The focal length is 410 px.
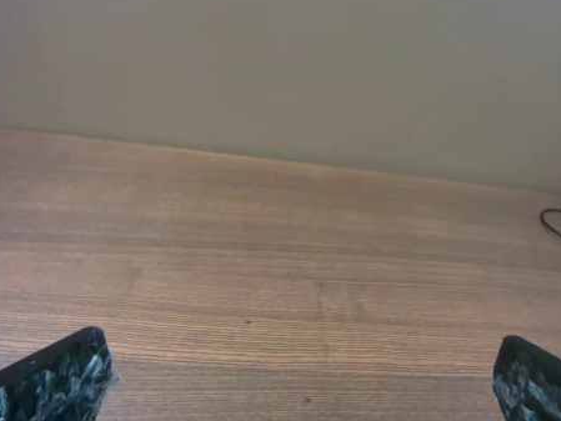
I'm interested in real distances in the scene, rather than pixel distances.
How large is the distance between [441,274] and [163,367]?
11.34 inches

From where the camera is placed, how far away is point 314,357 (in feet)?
1.011

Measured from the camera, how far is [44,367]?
7.5cm

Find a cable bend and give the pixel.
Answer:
[542, 215]

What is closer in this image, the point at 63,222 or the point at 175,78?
the point at 63,222

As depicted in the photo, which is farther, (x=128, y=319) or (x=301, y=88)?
(x=301, y=88)

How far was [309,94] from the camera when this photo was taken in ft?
1.931

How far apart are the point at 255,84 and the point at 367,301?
35.6cm

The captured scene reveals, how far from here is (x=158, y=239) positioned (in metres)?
0.412

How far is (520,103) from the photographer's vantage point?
60.2 centimetres

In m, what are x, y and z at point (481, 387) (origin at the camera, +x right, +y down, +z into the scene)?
(0.154, 0.136, 0.299)

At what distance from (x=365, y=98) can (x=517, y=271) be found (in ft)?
1.035

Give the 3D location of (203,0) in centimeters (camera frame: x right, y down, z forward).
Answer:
(-9.8, -26.8, 52.1)

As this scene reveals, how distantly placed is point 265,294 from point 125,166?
285 mm

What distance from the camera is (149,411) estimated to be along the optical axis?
0.849ft

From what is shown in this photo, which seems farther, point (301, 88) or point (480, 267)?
point (301, 88)

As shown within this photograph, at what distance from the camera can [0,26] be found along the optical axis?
528mm

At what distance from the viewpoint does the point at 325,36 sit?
54.7 centimetres
